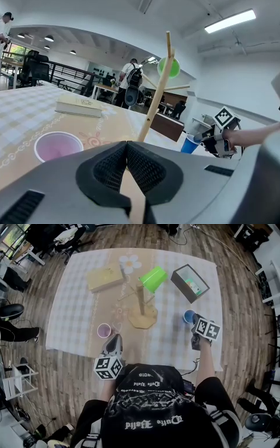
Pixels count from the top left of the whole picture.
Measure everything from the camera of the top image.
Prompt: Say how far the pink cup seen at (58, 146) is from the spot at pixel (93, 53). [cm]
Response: 544 centimeters

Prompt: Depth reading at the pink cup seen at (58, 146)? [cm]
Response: 12 centimeters

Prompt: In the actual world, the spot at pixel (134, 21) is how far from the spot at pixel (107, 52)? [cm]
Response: 268 centimeters

